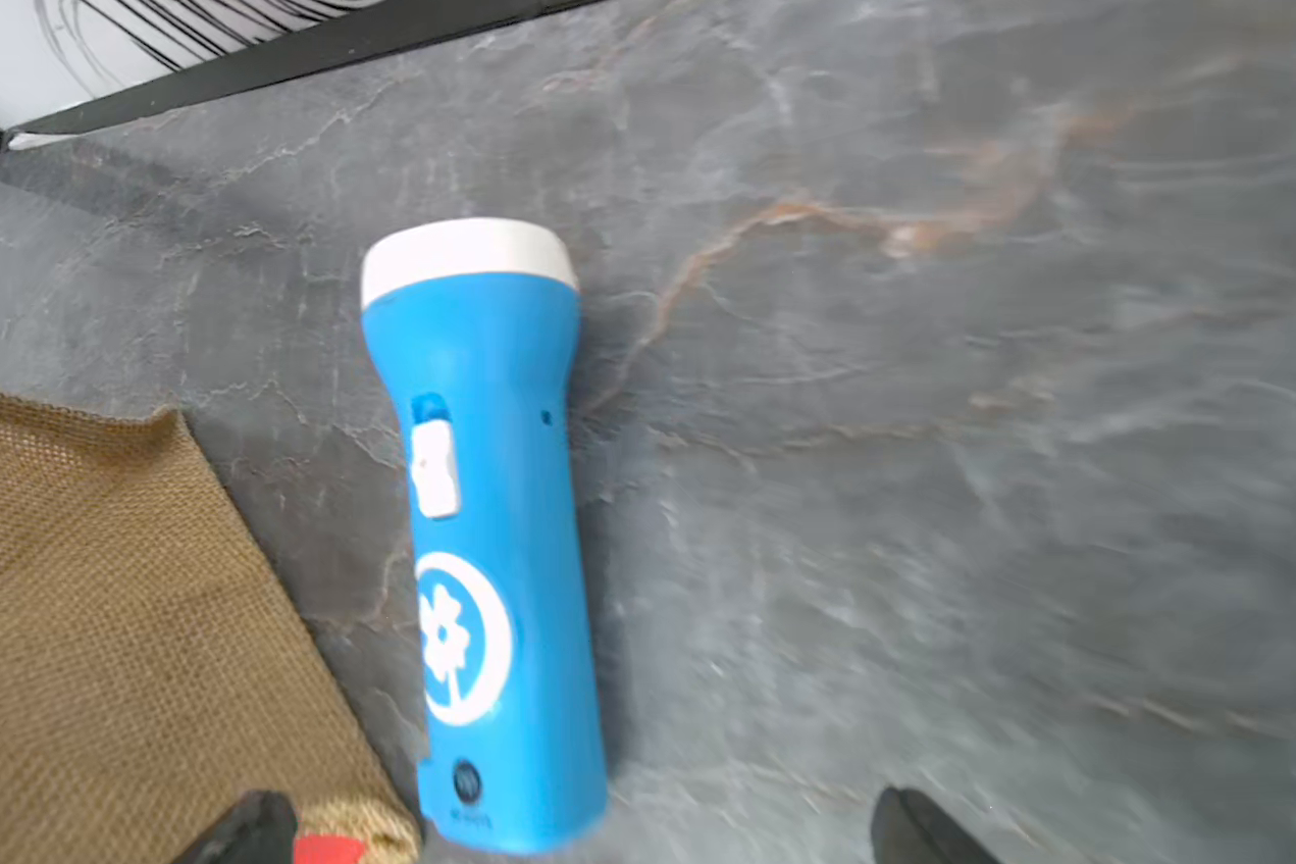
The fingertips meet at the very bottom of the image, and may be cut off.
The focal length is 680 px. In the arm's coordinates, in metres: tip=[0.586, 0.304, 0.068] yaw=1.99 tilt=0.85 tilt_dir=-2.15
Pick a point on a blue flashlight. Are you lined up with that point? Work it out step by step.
Blue flashlight: at (466, 288)
Going straight down, the gripper lands at: (724, 758)
Gap right in the image ≈ -0.033 m
Gap up in the image ≈ 0.085 m
Image right, in the arm's axes = (cos(yaw), sin(yaw)) = (cos(1.99), sin(1.99)) = (-0.407, 0.913)
Image up, in the arm's axes = (-sin(yaw), cos(yaw)) = (-0.913, -0.407)
Move = gap right * image right + gap up * image up = -0.033 * (-0.407, 0.913) + 0.085 * (-0.913, -0.407) = (-0.064, -0.065) m
New position = tip + move = (0.586, 0.304) + (-0.064, -0.065) = (0.522, 0.239) m
Length of the move = sqrt((-0.064)^2 + (-0.065)^2) = 0.091 m
Lined up (within 0.02 m)? 0.091 >= 0.02, so no
